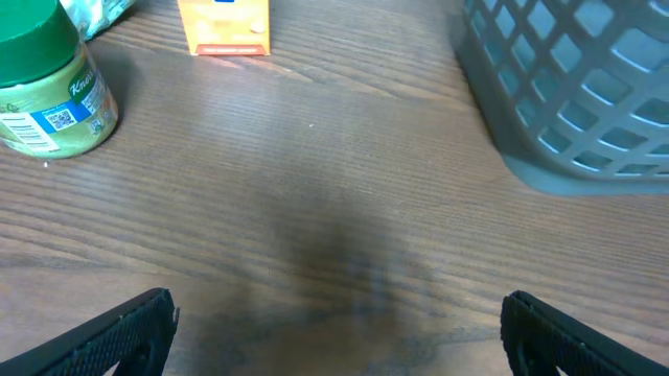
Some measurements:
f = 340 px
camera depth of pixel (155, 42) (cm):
29.0
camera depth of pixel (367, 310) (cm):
19.3
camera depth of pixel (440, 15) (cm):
38.5
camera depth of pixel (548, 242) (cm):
23.5
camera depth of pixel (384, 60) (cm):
32.2
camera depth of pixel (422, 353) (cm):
18.5
